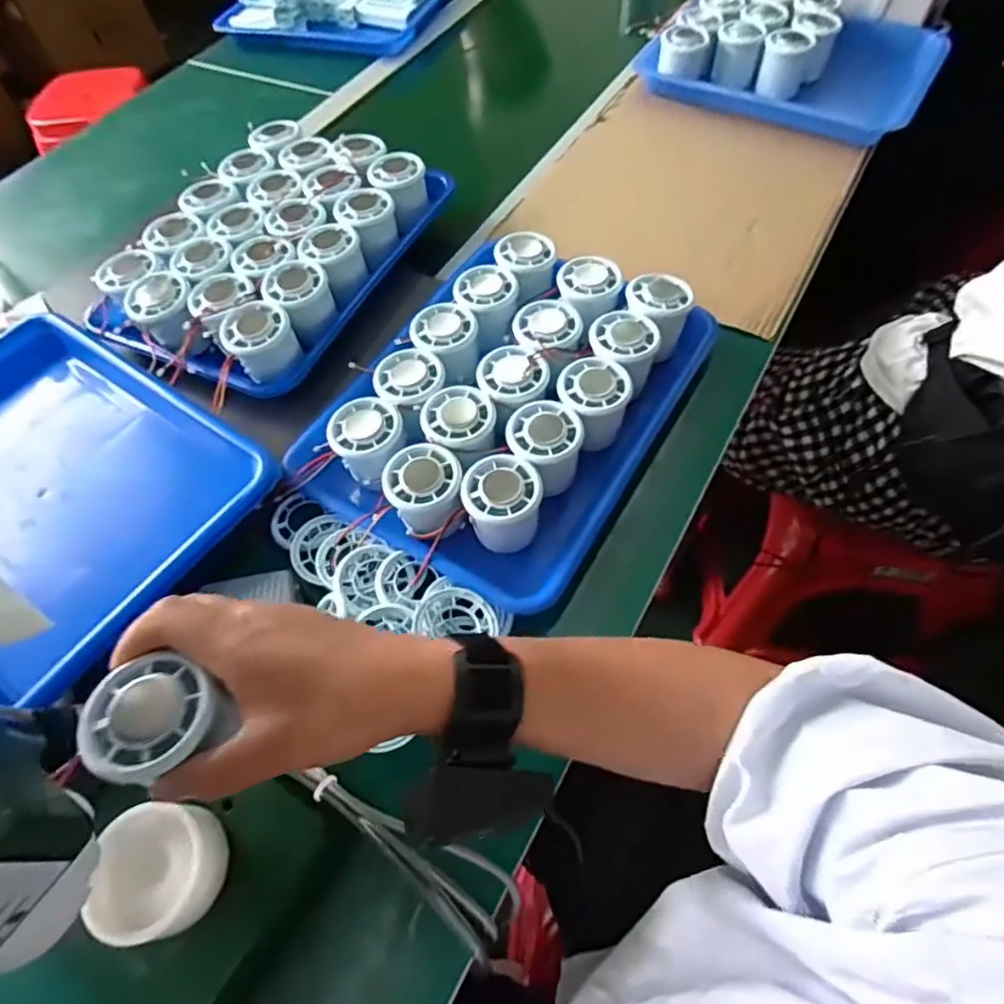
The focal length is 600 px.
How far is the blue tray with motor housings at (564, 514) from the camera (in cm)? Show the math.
Endpoints: (701, 307), (518, 616)
Physical size ~ 29.4 cm
Size in the image = sqrt((701 - 518)**2 + (616 - 307)**2) = 359 px
Depth = focal length * physical size / size in the image = 600 * 29.4 / 359 = 49.1 cm
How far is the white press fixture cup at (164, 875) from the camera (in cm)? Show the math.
Endpoints: (92, 875), (227, 874)
Physical size ~ 6.8 cm
Size in the image = sqrt((227 - 92)**2 + (875 - 874)**2) = 135 px
Depth = focal length * physical size / size in the image = 600 * 6.8 / 135 = 30.2 cm
